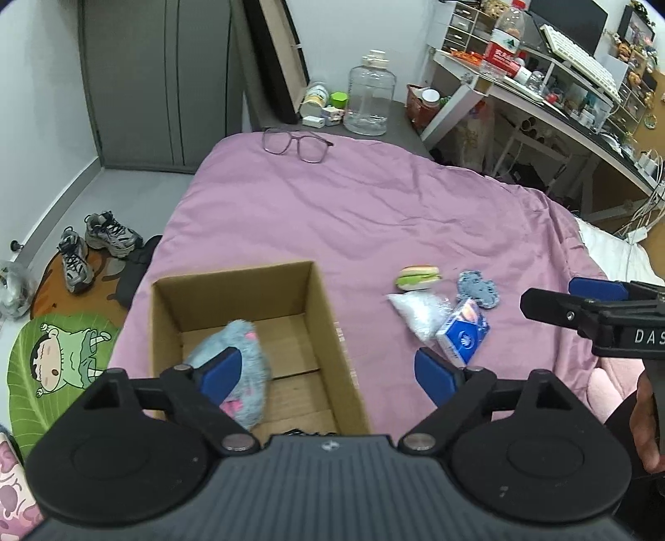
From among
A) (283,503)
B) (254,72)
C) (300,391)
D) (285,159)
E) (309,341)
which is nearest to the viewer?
(283,503)

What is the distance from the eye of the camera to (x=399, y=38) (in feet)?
2.614

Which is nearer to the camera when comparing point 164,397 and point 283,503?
point 283,503

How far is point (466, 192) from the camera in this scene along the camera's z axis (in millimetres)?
574

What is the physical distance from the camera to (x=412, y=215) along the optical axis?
506 mm

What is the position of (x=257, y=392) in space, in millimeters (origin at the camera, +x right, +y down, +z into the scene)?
(-59, 95, 240)

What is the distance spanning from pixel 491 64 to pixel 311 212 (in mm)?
530

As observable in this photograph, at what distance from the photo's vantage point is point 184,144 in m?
1.148

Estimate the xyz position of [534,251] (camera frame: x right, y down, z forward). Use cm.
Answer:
(40.0, -5.1, 50.6)

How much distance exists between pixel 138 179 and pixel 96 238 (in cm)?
46.0

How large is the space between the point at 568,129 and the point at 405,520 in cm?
89.4

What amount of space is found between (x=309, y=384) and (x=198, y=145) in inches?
47.67

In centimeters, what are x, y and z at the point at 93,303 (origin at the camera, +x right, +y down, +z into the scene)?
(-74.9, 8.3, 77.2)

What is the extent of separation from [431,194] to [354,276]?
261 millimetres

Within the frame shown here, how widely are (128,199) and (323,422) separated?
50.30 inches

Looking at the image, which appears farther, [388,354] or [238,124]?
[238,124]

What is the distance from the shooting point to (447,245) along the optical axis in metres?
0.474

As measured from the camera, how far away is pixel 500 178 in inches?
40.28

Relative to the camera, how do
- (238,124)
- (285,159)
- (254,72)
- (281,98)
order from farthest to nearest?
(238,124)
(281,98)
(254,72)
(285,159)

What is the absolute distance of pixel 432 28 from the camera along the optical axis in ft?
2.363

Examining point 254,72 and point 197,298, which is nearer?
point 197,298

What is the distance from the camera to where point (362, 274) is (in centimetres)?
41.1

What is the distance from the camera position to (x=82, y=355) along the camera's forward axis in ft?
2.187
